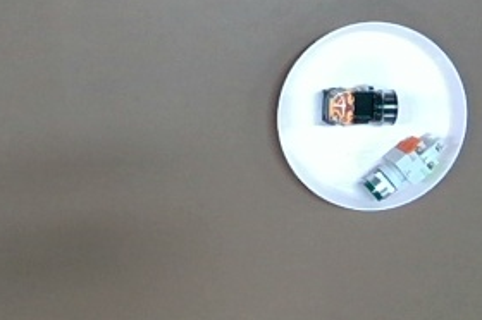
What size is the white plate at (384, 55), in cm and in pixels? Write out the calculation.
Real size ≈ 18.4 cm
Edges: (371, 23), (371, 210)
Size in pixels = 210 − 23 = 187 px
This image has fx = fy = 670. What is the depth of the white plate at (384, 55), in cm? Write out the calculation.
Depth = focal length × real size ÷ size in pixels = 670 × 18.4 ÷ 187 = 65.9 cm
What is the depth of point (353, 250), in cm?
67.7
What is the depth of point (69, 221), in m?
0.68
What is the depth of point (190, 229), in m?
0.68
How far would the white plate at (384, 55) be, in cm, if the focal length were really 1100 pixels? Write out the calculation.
Depth = focal length × real size ÷ size in pixels = 1100 × 18.4 ÷ 187 = 108.2 cm
